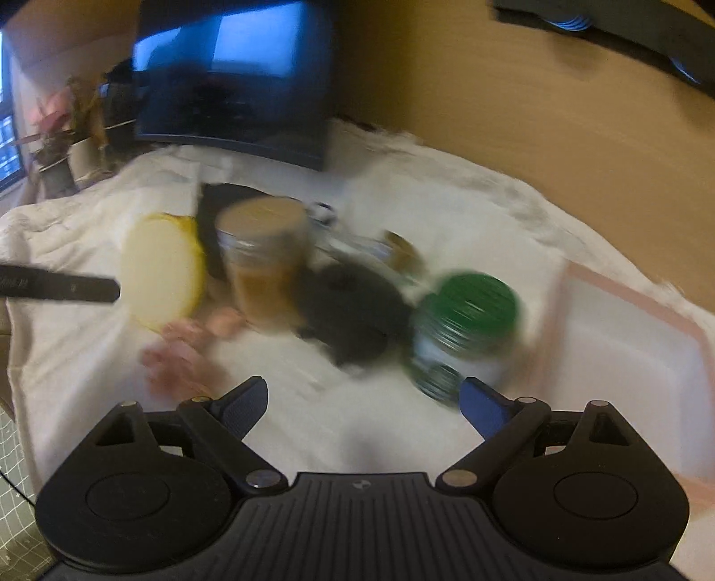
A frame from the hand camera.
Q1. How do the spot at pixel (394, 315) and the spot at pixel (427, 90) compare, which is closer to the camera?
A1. the spot at pixel (394, 315)

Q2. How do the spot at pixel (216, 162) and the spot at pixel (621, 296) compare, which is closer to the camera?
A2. the spot at pixel (621, 296)

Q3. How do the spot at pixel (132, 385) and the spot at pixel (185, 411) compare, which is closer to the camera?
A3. the spot at pixel (185, 411)

